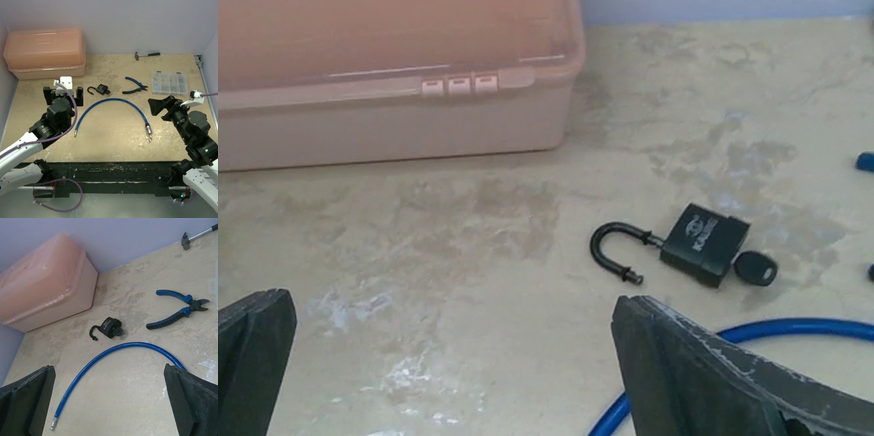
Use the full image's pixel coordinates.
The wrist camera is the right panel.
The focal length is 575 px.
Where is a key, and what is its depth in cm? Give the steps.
Location: (755, 271)
Edge pixels: (735, 262), (775, 275)
Apparent size = √((775 - 735)² + (275 - 262)²) = 42 px
True size ≈ 3.0 cm
Distance from the camera = focal length × true size / apparent size = 575 × 3.0 / 42 = 41.1 cm
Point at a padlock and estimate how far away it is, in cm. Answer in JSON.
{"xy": [705, 245], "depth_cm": 42.3}
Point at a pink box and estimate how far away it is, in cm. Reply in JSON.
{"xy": [296, 22], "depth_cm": 39.8}
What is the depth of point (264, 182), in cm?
54.0
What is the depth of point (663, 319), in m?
0.118
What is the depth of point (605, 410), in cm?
38.8
